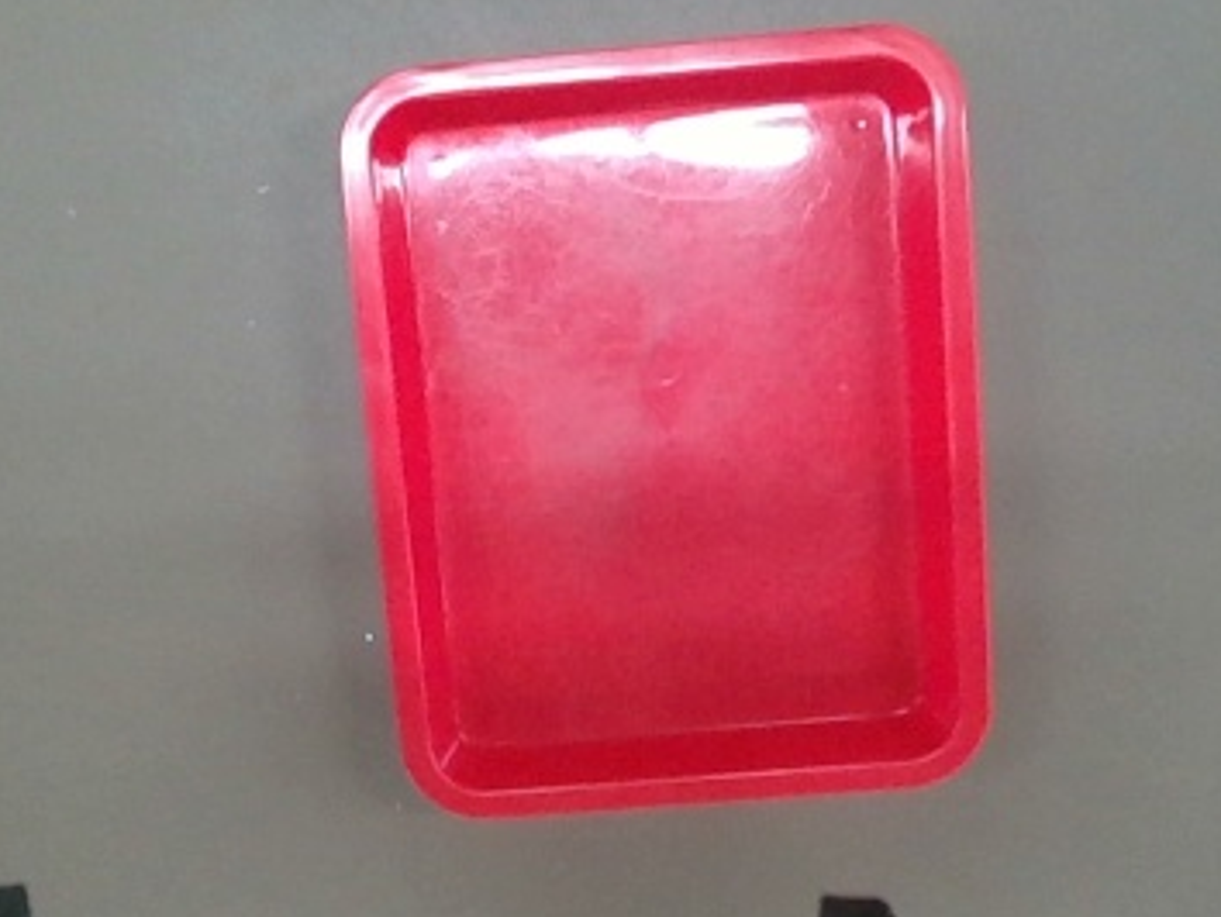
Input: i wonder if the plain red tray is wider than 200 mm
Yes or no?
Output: Yes.
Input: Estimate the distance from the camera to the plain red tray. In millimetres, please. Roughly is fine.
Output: It's roughly 606 mm from the lens.
